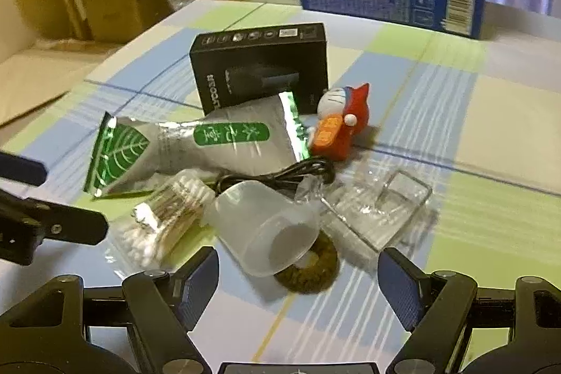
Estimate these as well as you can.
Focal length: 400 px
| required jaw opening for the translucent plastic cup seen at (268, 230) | 0.05 metres |
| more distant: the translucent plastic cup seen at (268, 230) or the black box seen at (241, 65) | The black box |
